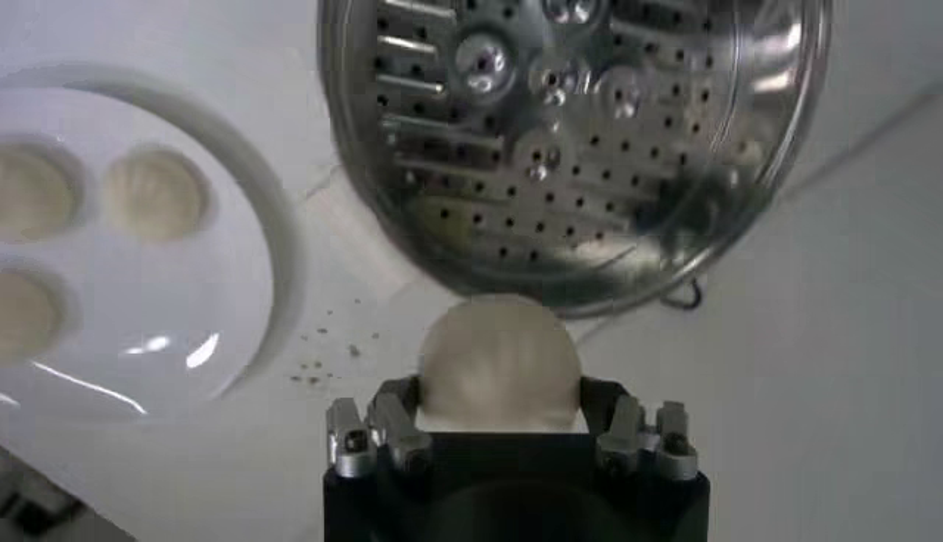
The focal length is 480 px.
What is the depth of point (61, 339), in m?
0.471
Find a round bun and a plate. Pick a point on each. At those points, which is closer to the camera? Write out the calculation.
Round bun: at (155, 203), depth ≈ 42.8 cm
Plate: at (165, 304), depth ≈ 47.7 cm
Compare the depths: 42.8 < 47.7
Closer: round bun
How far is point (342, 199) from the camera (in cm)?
28.2
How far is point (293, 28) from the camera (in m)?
0.425
